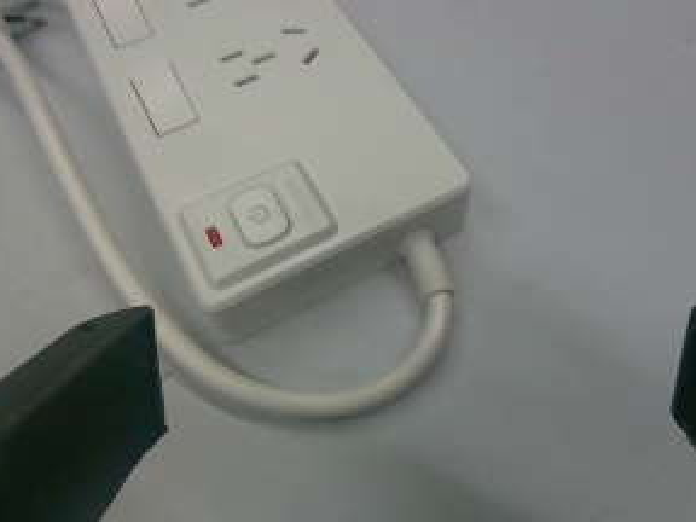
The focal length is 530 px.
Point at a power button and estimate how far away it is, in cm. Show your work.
Pixel: (254, 209)
Edge pixels: (238, 225), (279, 205)
Span in pixels = sqrt((279 - 238)^2 + (225 - 205)^2) = 46 px
Physical span ≈ 1.3 cm
Depth = focal length * physical span / span in pixels = 530 * 1.3 / 46 = 15.0 cm
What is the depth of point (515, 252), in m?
0.170
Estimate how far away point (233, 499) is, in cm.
14.0
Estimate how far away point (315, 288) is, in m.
0.154
